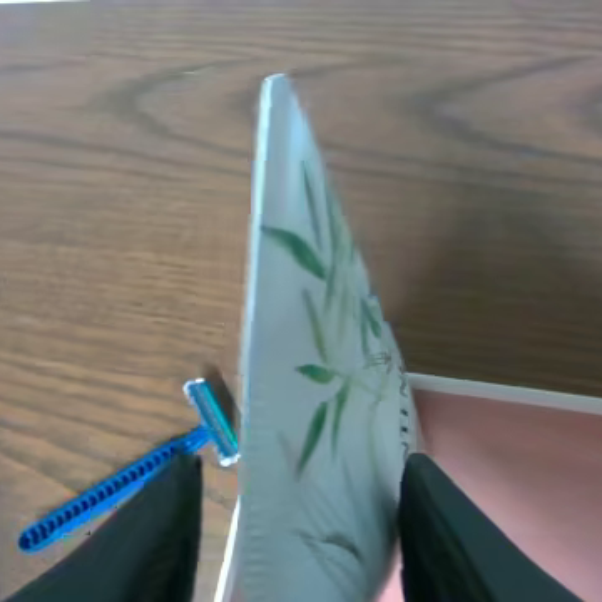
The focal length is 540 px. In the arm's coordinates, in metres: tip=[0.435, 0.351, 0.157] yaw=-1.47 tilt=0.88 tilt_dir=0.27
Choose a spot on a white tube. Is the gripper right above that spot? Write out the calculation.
White tube: at (305, 301)
Where the gripper would land: (298, 497)
Gap right in the image ≈ 0.006 m
Gap up in the image ≈ 0.024 m
Image right, in the arm's axes = (cos(yaw), sin(yaw)) = (cos(-1.47), sin(-1.47)) = (0.101, -0.995)
Image up, in the arm's axes = (-sin(yaw), cos(yaw)) = (0.995, 0.101)
Move = gap right · image right + gap up · image up = 0.006 · (0.101, -0.995) + 0.024 · (0.995, 0.101) = (0.024, -0.004) m
Goal = tip + move = (0.435, 0.351) + (0.024, -0.004) = (0.459, 0.347) m
Distance to move = √(0.024² + (-0.004)²) = 0.024 m
Lined up (within 0.02 m)? 0.024 ≥ 0.02, so no
